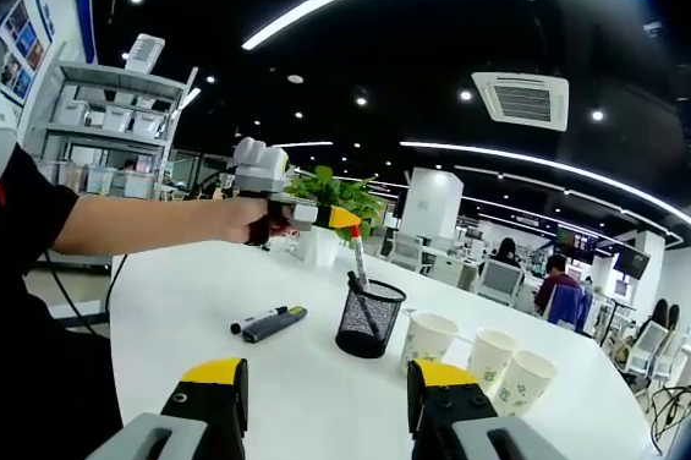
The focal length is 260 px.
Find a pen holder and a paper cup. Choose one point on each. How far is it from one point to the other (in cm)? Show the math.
Pen holder: at (371, 311), depth ~ 33.6 cm
Paper cup: at (510, 405), depth ~ 19.6 cm
Gap in the image plane ~ 18.7 cm
Depth gap = 33.6 - 19.6 = 14.0 cm
Distance = sqrt(gap in the image plane**2 + depth gap**2) = sqrt(18.7**2 + 14.0**2) = 23.4 cm
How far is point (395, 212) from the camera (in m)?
5.248
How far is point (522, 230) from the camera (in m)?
4.635
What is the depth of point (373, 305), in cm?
33.4
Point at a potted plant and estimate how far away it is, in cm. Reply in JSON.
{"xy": [319, 244], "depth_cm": 85.7}
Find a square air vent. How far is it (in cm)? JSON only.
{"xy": [513, 88], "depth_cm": 149.5}
